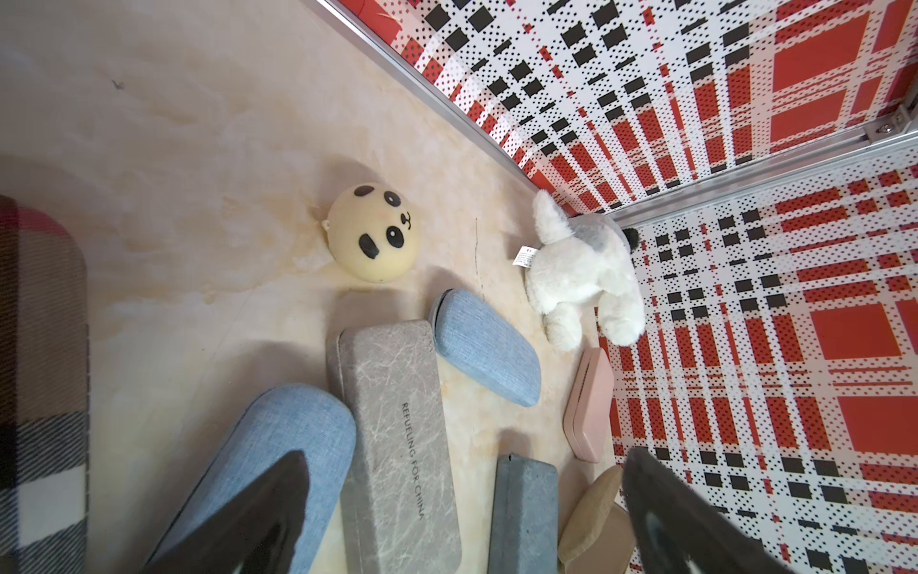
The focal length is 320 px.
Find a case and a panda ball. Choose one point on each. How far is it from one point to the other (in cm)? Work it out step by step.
Case: at (594, 517), depth ≈ 36.0 cm
Panda ball: at (371, 230), depth ≈ 21.0 cm
Gap in the image plane ≈ 34.4 cm
Depth gap = 36.0 - 21.0 = 15.0 cm
Total distance = √(gap in the image plane² + depth gap²) = √(34.4² + 15.0²) = 37.5 cm
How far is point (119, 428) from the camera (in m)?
0.135
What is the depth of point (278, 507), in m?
0.081
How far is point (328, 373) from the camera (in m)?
0.205
